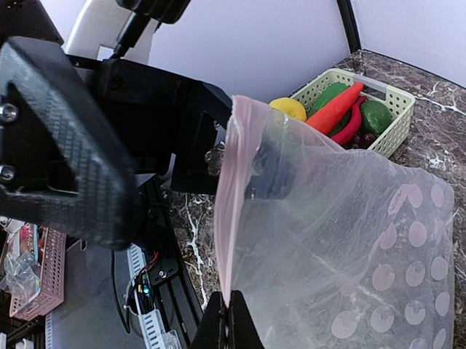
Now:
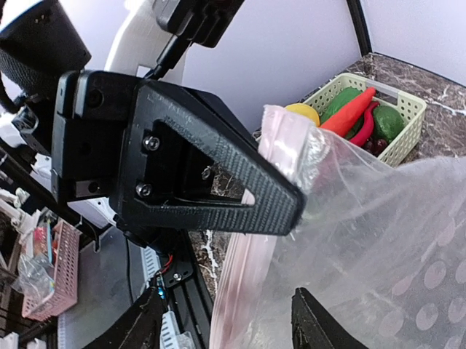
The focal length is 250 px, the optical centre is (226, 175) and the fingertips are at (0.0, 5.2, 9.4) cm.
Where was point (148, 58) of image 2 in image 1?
[110, 38]
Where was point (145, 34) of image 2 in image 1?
[108, 13]
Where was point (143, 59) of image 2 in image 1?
[105, 39]
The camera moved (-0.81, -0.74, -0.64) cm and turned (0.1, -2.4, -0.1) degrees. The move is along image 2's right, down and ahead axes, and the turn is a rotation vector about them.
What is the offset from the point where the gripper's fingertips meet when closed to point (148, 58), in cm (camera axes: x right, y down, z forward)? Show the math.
In image 1: (110, 38)
Lens distortion: too large to triangulate
Estimated depth ≈ 11.2 cm
Right of the camera ≈ -3.9 cm
Down from the camera ≈ -5.9 cm
Offset = (right, down, depth) − fingertips = (-3.9, -5.9, 11.2) − (0.0, 5.2, 9.4) = (-3.9, -11.1, 1.8) cm
Is that point where the fingertips would close? no
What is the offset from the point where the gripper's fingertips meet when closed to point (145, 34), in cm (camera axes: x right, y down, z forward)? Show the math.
In image 1: (108, 13)
Lens distortion: too large to triangulate
Estimated depth ≈ 10.6 cm
Right of the camera ≈ -4.0 cm
Down from the camera ≈ -7.0 cm
Offset = (right, down, depth) − fingertips = (-4.0, -7.0, 10.6) − (0.0, 5.2, 9.4) = (-4.0, -12.2, 1.2) cm
Is that point where the fingertips would close? no
